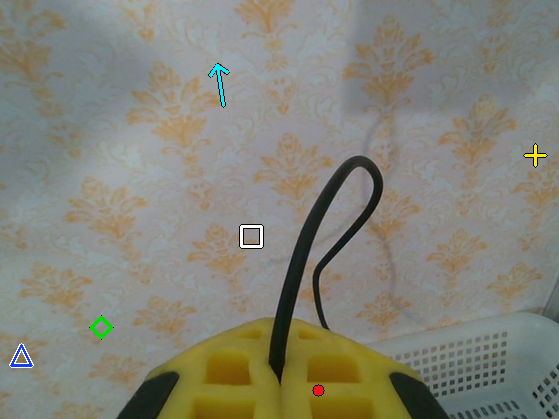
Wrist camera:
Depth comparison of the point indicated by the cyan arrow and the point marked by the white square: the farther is the point marked by the white square.
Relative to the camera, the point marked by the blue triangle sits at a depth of 13 in.
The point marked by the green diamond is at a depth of 12 in.
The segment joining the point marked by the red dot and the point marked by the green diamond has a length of 13 in.
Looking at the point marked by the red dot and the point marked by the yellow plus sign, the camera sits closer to the point marked by the red dot.
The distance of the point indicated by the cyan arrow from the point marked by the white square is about 5 in.
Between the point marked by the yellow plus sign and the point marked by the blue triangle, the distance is 19 in.
